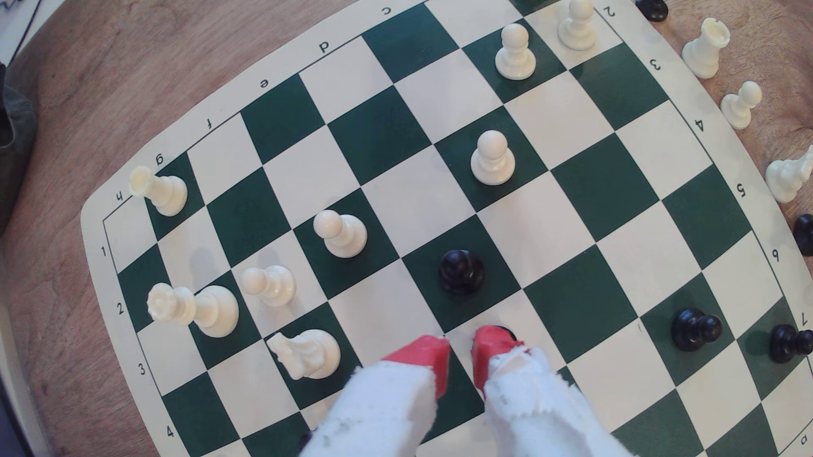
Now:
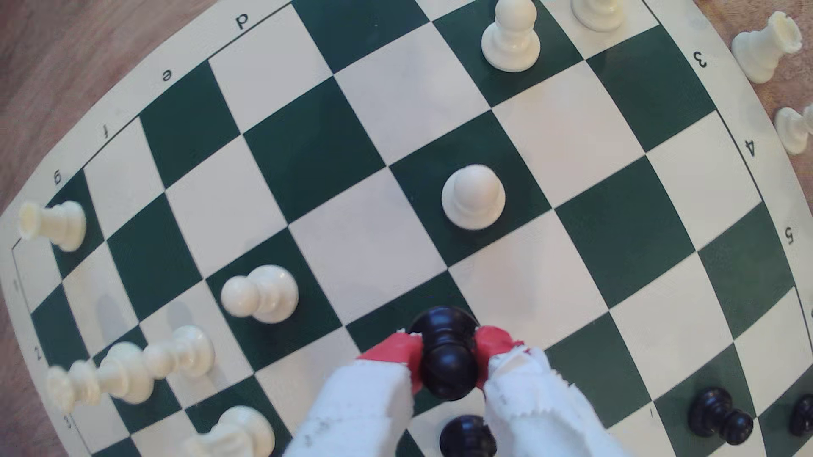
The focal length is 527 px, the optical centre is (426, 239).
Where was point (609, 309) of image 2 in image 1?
[595, 242]
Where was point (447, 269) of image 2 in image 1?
[476, 214]
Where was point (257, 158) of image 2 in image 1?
[338, 141]
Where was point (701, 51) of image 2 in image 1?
[655, 59]
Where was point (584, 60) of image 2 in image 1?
[568, 70]
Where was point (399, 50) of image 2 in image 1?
[439, 67]
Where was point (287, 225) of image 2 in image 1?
[360, 186]
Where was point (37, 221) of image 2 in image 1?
[148, 183]
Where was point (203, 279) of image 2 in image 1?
[292, 229]
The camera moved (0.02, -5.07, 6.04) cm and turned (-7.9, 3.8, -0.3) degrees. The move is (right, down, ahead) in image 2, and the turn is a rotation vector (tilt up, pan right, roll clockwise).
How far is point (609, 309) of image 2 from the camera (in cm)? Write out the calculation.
Match in image 1: (595, 242)
Lens distortion: too large to triangulate
Estimated depth: about 15.6 cm
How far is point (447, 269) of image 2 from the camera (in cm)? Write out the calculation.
Match in image 1: (476, 214)
Lens distortion: small
Corrected for the turn = (476, 214) rotated by (7.9, -3.8, 0.3) degrees = (442, 141)
Parallax in y = 141 - 269 = -128 px
Pixels from centre = 141 - 239 = -98 px
Depth = (focal length * move down - pixels from centre * move ahead) / parallax = (527 * (-5.07) - (-98) * 6.04) / (-128) = (-2671.89 - (-591.92)) / (-128) = -2079.97 / (-128) = 16.2 cm
